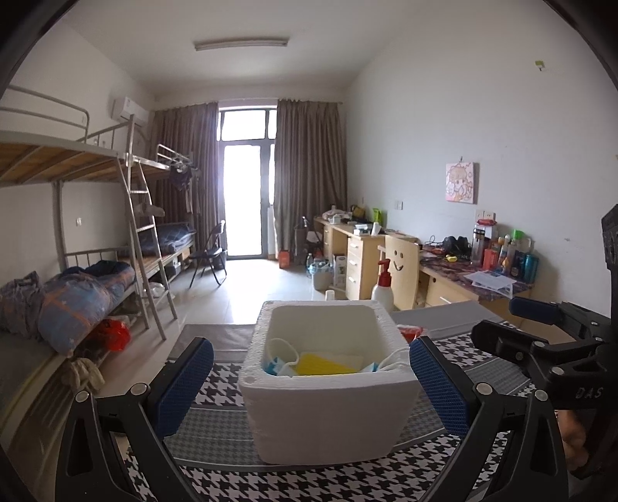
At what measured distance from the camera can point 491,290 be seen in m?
0.788

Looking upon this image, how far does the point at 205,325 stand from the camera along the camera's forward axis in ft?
1.819

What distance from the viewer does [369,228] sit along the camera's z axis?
81.94 inches

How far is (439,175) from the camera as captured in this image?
5.288ft

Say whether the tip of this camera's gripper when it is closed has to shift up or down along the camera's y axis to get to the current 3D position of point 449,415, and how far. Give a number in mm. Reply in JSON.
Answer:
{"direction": "down", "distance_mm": 20}

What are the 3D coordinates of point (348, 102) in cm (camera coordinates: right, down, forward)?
(61.7, -274.7, 318.1)

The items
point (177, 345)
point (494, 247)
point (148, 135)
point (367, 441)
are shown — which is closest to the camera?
point (367, 441)

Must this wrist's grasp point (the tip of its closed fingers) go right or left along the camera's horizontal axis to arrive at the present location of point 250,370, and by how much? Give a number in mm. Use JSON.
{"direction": "left", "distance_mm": 55}

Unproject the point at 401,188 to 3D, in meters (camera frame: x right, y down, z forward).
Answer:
(0.916, -0.819, 2.205)

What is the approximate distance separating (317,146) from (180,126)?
230.2 centimetres

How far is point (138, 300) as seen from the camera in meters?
1.631

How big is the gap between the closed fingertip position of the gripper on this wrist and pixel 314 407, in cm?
10.4

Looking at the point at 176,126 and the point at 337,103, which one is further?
the point at 337,103

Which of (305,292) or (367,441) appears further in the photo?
(305,292)

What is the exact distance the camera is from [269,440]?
20.3 cm

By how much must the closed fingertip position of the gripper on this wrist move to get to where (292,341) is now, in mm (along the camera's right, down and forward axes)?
(-26, 71, 208)

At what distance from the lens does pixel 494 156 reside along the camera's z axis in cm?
103.6

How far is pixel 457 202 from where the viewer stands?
146.2 cm

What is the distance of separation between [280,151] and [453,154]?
272.4cm

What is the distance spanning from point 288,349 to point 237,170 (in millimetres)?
3838

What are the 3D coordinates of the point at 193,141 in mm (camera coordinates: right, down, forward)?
(-1862, -2020, 3038)

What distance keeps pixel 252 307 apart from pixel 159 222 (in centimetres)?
243.9

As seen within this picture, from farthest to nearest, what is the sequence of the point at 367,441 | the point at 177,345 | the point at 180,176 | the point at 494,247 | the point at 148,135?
the point at 148,135, the point at 180,176, the point at 494,247, the point at 177,345, the point at 367,441

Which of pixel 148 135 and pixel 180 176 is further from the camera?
pixel 148 135

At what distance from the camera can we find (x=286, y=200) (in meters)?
3.642

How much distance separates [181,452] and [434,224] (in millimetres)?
2049

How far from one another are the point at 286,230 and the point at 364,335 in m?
3.511
